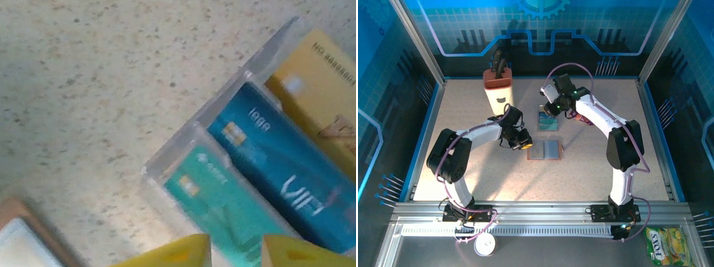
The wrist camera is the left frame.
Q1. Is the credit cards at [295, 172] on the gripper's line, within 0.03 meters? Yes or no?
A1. No.

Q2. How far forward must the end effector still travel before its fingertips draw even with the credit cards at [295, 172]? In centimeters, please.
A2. 8.4

